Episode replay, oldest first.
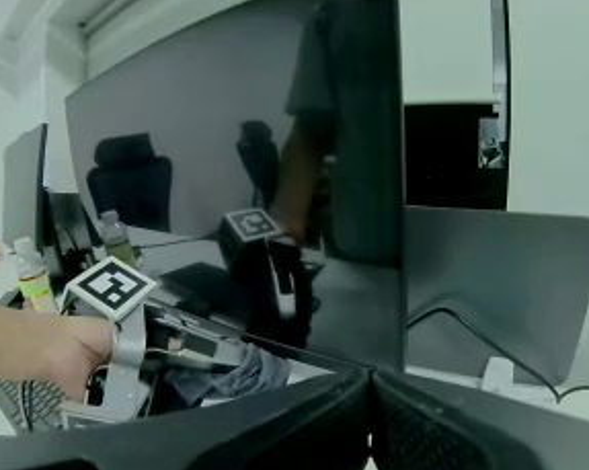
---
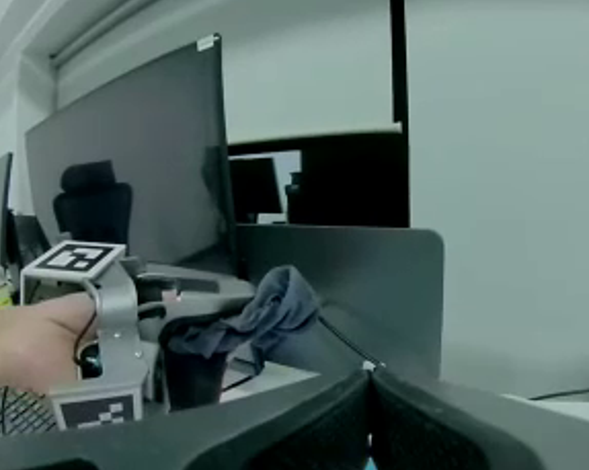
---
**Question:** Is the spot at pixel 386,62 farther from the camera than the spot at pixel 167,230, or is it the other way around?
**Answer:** spot at pixel 386,62

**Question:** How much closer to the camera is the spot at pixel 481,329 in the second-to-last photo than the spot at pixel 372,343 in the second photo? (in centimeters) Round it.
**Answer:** 8

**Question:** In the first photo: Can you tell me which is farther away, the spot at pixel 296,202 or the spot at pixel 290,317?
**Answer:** spot at pixel 290,317

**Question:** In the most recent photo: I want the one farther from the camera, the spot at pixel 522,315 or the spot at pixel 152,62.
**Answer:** spot at pixel 522,315

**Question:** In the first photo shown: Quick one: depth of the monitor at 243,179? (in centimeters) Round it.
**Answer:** 30

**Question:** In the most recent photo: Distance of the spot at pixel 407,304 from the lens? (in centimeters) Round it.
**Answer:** 37

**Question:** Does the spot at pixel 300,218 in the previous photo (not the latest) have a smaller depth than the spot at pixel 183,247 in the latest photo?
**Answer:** yes

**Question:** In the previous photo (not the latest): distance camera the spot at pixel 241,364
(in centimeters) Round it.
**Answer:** 33

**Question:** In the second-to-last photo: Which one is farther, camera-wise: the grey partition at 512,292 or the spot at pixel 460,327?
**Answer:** spot at pixel 460,327

